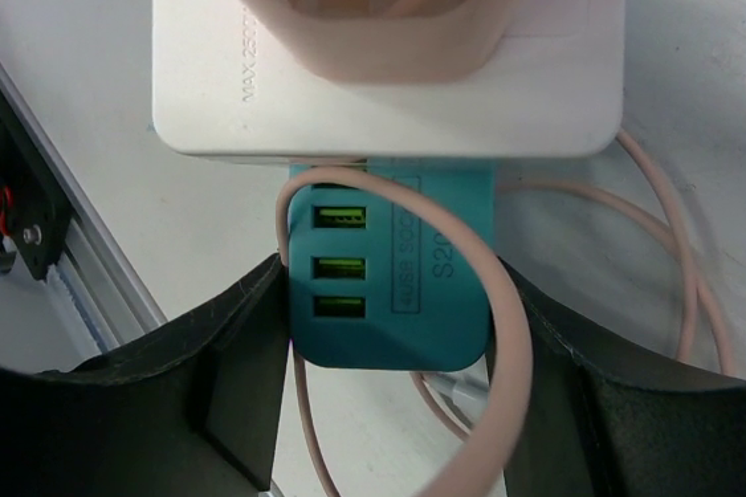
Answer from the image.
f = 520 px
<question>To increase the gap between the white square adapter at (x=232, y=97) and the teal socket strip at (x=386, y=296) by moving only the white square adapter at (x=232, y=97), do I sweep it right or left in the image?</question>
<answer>left</answer>
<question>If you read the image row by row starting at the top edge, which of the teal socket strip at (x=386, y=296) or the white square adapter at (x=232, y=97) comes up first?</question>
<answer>the white square adapter</answer>
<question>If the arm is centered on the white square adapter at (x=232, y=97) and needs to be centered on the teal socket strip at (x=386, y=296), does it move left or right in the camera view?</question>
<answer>right</answer>
